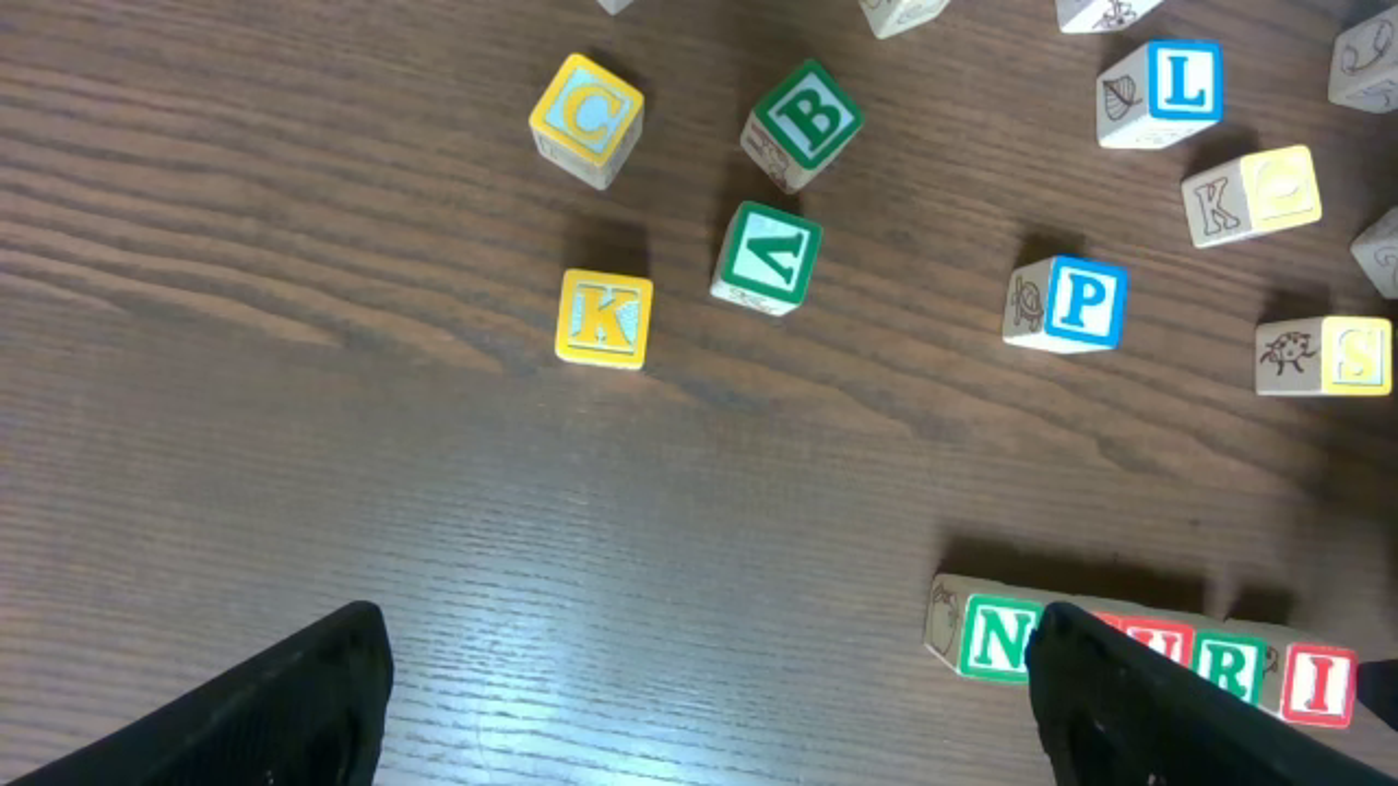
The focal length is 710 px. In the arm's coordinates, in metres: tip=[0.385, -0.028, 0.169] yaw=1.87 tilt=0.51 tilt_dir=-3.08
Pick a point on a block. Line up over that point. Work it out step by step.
Block: at (590, 112)
Where the gripper would land: (640, 500)
Error right in the image ~ -0.020 m
Error up in the image ~ 0.135 m
Image right, in the arm's axes = (cos(yaw), sin(yaw)) = (cos(1.87), sin(1.87)) = (-0.295, 0.956)
Image up, in the arm's axes = (-sin(yaw), cos(yaw)) = (-0.956, -0.295)
Move = error right * image right + error up * image up = -0.020 * (-0.295, 0.956) + 0.135 * (-0.956, -0.295) = (-0.123, -0.059) m
Goal = tip + move = (0.385, -0.028) + (-0.123, -0.059) = (0.262, -0.087) m
Distance to move = sqrt((-0.123)**2 + (-0.059)**2) = 0.136 m
Lined up to begin with (within 0.02 m)? 0.136 >= 0.02, so no
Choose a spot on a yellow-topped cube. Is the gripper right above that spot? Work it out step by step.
Yellow-topped cube: at (603, 304)
Where the gripper would land: (640, 500)
Error right in the image ~ -0.014 m
Error up in the image ~ 0.069 m
Image right, in the arm's axes = (cos(yaw), sin(yaw)) = (cos(1.87), sin(1.87)) = (-0.295, 0.956)
Image up, in the arm's axes = (-sin(yaw), cos(yaw)) = (-0.956, -0.295)
Move = error right * image right + error up * image up = -0.014 * (-0.295, 0.956) + 0.069 * (-0.956, -0.295) = (-0.062, -0.034) m
Goal = tip + move = (0.385, -0.028) + (-0.062, -0.034) = (0.323, -0.062) m
Distance to move = sqrt((-0.062)**2 + (-0.034)**2) = 0.071 m
Lined up (within 0.02 m)? 0.071 >= 0.02, so no
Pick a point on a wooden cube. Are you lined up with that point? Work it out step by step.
Wooden cube: at (1254, 197)
Where the gripper would land: (640, 500)
Error right in the image ~ 0.230 m
Error up in the image ~ 0.117 m
Image right, in the arm's axes = (cos(yaw), sin(yaw)) = (cos(1.87), sin(1.87)) = (-0.295, 0.956)
Image up, in the arm's axes = (-sin(yaw), cos(yaw)) = (-0.956, -0.295)
Move = error right * image right + error up * image up = 0.230 * (-0.295, 0.956) + 0.117 * (-0.956, -0.295) = (-0.180, 0.185) m
Goal = tip + move = (0.385, -0.028) + (-0.180, 0.185) = (0.205, 0.157) m
Distance to move = sqrt((-0.180)**2 + 0.185**2) = 0.258 m
Lined up (within 0.02 m)? 0.258 >= 0.02, so no
